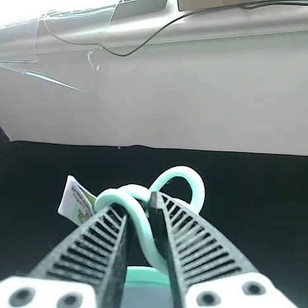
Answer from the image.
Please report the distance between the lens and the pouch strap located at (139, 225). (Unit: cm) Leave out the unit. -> 12
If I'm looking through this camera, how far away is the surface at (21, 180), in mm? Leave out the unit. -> 595
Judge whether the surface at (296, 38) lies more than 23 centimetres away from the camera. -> Yes.
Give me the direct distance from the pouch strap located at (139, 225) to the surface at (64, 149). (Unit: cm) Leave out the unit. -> 54
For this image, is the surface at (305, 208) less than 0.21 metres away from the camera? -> No.
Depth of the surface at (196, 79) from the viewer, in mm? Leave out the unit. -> 424
